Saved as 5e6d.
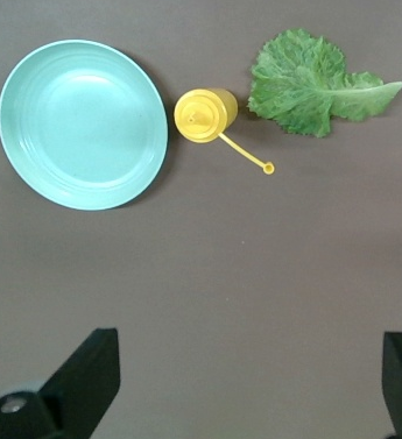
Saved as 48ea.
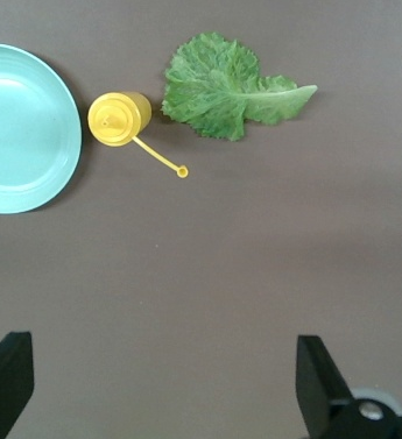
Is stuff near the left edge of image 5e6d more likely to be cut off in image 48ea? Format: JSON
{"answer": "yes"}
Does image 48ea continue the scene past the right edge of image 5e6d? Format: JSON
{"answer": "yes"}
